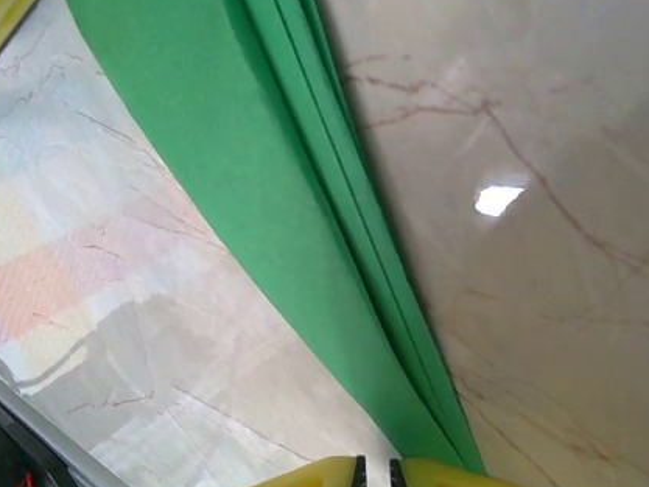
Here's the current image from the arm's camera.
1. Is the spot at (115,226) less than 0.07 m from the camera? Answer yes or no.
No
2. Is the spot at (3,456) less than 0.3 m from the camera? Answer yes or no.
No
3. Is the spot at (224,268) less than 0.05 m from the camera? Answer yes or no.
No
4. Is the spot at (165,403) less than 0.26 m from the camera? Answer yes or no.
Yes
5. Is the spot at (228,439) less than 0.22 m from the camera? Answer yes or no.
Yes
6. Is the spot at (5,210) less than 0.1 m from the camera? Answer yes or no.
No
